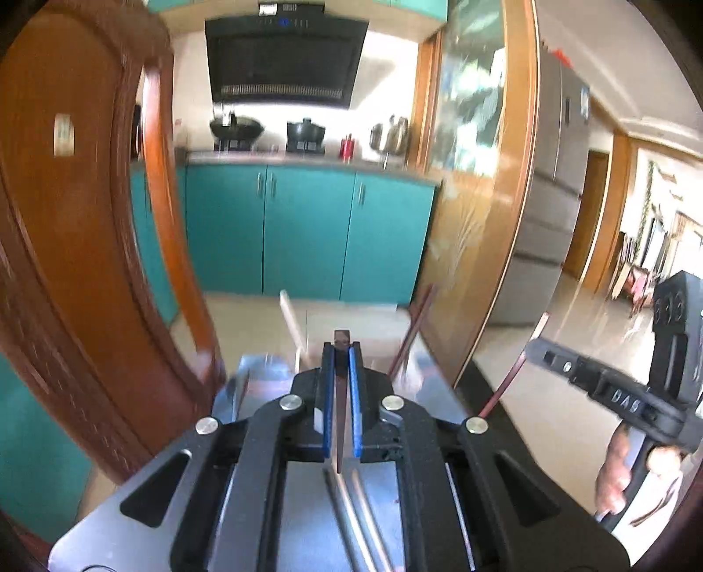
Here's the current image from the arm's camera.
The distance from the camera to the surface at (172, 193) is 0.268 meters.
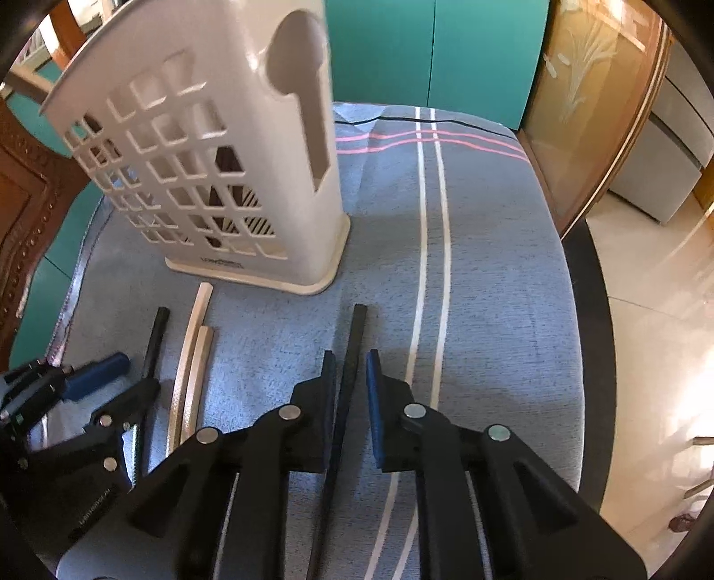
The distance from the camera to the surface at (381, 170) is 0.187 meters.
